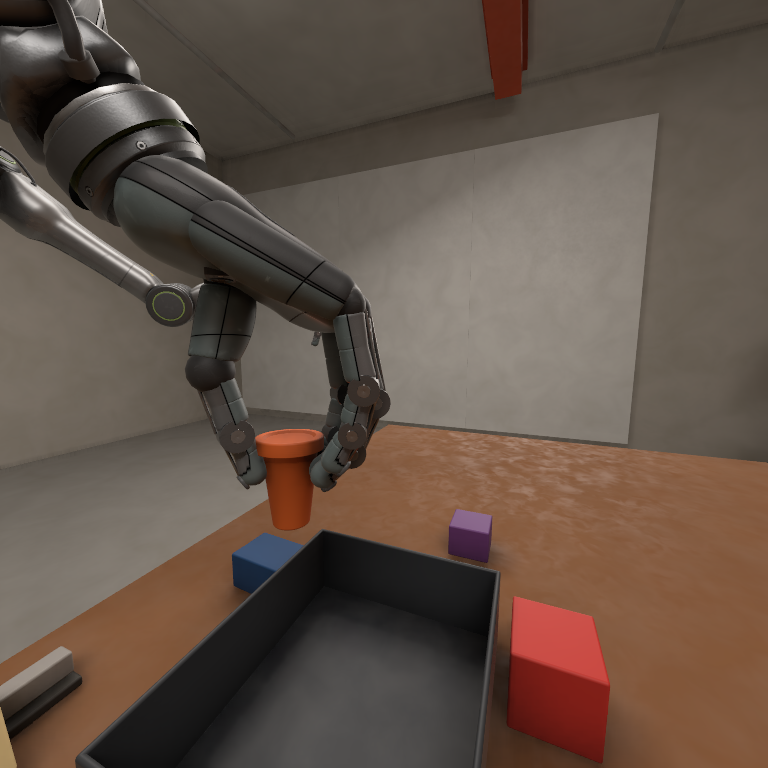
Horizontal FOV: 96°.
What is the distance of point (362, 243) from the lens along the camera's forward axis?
398.8 cm

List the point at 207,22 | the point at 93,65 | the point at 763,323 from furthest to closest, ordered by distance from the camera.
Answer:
the point at 763,323
the point at 207,22
the point at 93,65

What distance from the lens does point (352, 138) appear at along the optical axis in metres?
3.920

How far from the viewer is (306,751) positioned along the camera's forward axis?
0.229 metres

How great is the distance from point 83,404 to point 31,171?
2.026 metres

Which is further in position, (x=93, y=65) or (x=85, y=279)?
(x=85, y=279)

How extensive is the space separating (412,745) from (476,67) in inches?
165.84

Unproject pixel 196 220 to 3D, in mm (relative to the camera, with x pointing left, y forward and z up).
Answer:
(78, 144, 68)

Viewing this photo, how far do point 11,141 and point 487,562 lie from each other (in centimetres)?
446.7

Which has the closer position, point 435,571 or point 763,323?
point 435,571

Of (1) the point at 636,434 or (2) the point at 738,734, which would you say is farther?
(1) the point at 636,434

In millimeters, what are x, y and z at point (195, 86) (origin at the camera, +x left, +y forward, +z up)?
(1796, 3281, 2834)

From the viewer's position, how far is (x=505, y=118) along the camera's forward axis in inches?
130.90

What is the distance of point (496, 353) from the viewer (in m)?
3.574

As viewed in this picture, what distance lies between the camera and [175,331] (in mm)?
4151

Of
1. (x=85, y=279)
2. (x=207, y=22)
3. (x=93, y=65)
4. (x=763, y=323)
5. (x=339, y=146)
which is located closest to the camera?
(x=93, y=65)

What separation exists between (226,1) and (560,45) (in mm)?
2588

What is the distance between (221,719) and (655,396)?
12.709 ft

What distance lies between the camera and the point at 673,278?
298.6 centimetres

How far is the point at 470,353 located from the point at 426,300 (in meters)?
0.755

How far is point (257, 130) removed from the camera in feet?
13.011

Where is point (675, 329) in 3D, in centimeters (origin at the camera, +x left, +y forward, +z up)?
(-255.7, 302.1, 47.8)

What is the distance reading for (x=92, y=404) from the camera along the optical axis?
338.5 centimetres
